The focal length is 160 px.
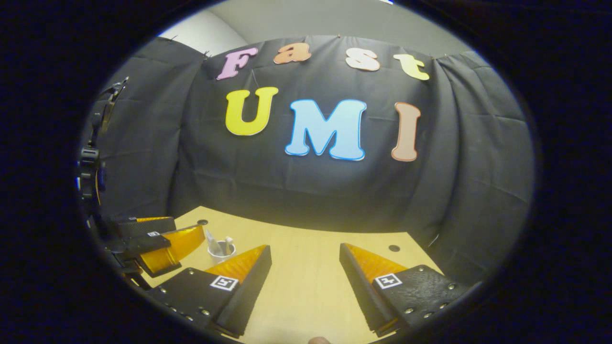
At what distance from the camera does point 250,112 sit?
2.397 feet

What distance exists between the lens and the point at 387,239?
1.837 ft

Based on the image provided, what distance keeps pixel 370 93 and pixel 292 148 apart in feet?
1.633

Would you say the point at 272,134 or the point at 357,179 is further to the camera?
the point at 272,134

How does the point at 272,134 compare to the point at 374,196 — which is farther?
the point at 272,134

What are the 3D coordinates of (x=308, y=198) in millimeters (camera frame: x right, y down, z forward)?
(7, 112, 699)

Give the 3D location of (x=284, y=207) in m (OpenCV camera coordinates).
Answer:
(-0.111, 0.168, 0.726)

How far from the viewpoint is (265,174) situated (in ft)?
2.406

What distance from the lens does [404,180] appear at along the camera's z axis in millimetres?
617

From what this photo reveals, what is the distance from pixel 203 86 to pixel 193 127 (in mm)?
371

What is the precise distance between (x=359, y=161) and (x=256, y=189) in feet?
1.698

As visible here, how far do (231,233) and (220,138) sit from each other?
587 millimetres

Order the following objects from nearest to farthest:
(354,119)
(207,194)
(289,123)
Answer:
(354,119)
(289,123)
(207,194)

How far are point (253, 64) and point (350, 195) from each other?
3.498 feet

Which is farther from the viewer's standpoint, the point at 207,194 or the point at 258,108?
the point at 207,194

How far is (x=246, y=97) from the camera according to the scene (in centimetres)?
72.3

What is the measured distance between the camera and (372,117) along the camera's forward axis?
0.609 metres

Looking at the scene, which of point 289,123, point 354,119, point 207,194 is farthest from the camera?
point 207,194

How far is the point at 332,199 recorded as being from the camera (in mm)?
680

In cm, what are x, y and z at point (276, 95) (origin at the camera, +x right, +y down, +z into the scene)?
(-16.5, -49.0, 70.3)

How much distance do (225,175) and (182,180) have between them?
425mm

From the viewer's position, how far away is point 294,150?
2.296 ft

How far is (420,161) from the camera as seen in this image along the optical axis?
589mm
